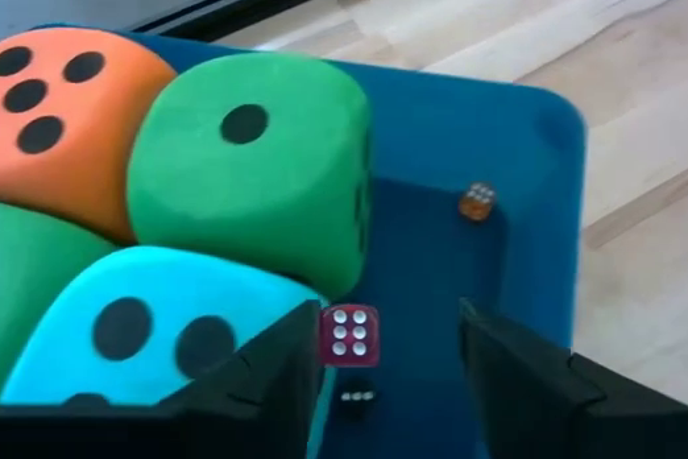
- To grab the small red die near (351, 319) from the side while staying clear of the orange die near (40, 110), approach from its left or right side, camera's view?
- Right.
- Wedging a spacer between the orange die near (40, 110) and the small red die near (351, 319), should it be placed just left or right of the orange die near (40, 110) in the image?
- Right.
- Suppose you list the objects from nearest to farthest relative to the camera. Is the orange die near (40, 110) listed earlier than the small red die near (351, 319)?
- No.
